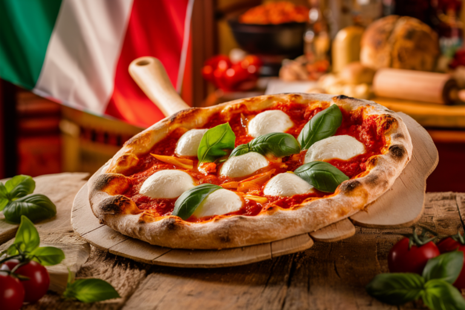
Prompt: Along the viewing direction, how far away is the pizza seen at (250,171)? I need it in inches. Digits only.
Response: 28.8

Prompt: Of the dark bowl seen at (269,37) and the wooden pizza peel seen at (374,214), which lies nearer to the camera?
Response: wooden pizza peel

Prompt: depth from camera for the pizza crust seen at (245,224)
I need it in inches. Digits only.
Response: 24.4

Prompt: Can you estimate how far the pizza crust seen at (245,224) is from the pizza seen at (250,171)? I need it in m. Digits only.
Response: 0.120

